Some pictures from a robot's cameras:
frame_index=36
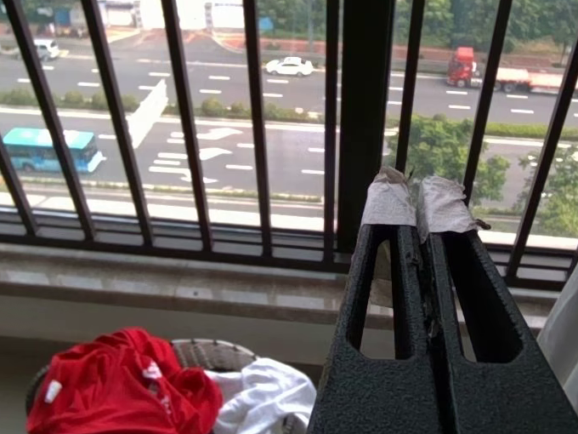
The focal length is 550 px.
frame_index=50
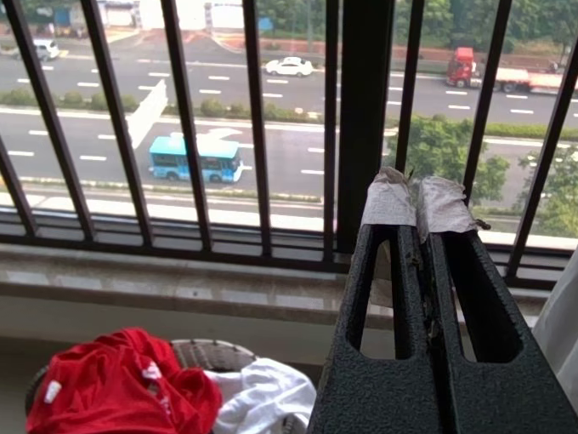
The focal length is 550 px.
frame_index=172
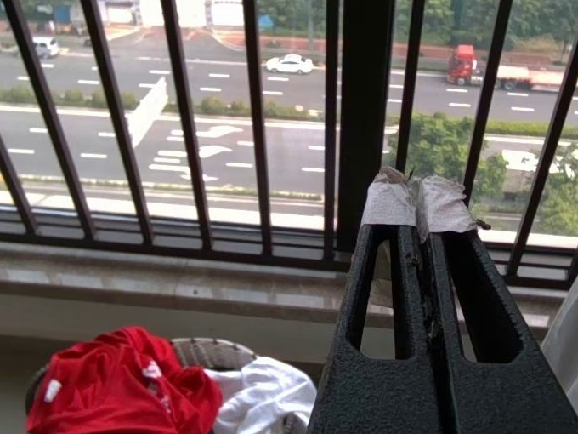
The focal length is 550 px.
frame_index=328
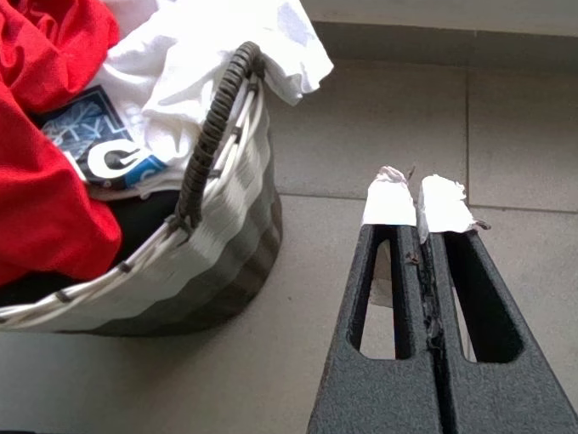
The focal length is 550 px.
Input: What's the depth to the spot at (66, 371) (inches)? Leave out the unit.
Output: 28.2
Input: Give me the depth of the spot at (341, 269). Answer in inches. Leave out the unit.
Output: 28.8
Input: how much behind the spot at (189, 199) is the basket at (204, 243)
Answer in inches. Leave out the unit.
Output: 2.8
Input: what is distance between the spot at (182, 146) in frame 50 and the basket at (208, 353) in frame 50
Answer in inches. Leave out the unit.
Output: 15.3
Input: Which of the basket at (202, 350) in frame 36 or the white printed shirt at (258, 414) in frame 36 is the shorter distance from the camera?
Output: white printed shirt
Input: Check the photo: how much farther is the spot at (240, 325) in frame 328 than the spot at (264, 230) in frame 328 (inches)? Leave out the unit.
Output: 4.3
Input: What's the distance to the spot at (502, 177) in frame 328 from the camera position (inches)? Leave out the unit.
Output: 29.2
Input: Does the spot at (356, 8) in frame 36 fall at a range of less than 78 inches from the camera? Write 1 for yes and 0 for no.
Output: 1
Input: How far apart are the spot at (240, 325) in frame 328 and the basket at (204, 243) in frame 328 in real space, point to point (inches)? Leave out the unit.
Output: 12.2
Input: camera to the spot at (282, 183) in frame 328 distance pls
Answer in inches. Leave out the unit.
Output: 31.6
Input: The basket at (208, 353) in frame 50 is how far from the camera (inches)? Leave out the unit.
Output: 39.2
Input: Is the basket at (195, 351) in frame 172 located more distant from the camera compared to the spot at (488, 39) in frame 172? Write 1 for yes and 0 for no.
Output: 1
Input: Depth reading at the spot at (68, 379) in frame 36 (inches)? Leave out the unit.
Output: 36.0
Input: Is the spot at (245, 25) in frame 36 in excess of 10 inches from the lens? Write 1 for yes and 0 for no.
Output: 1
